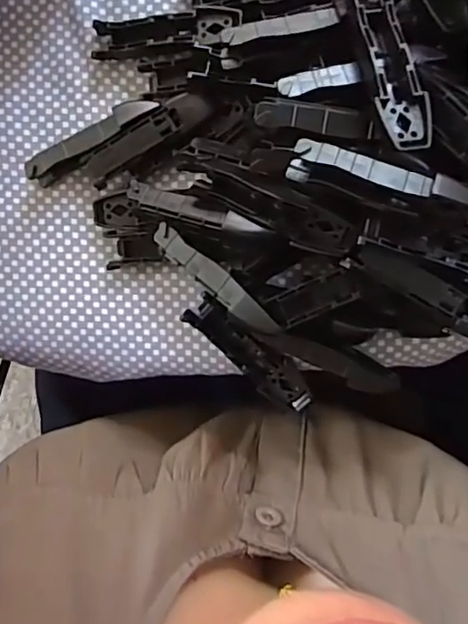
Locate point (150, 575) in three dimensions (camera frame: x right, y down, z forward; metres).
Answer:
(-0.034, 0.105, 0.240)

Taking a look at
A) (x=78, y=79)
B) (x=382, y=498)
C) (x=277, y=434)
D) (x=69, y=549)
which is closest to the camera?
(x=69, y=549)

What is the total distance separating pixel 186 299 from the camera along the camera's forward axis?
275 millimetres

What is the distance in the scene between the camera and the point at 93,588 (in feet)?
0.747

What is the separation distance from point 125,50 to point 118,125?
0.116ft

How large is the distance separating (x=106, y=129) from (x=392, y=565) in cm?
22.9

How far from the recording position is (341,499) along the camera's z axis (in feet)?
0.975

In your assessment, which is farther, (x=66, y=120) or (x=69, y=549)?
(x=66, y=120)

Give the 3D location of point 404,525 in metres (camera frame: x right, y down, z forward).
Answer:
(0.077, 0.096, 0.278)

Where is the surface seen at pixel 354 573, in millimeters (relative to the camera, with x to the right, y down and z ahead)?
(52, 113, 268)

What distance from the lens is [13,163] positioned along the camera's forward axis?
0.267m

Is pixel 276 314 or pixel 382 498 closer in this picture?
pixel 276 314

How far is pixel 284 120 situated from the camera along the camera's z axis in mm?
210

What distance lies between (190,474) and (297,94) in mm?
182

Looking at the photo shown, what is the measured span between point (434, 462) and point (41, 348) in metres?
0.206

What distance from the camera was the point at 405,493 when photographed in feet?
0.962

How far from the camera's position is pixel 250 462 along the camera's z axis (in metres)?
0.314

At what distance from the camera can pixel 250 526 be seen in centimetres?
28.1

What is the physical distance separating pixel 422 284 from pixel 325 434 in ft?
0.415

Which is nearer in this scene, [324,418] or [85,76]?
[85,76]

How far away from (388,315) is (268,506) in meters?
0.112

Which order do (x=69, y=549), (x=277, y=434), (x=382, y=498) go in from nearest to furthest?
(x=69, y=549)
(x=382, y=498)
(x=277, y=434)

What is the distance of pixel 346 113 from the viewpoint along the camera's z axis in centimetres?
21.5
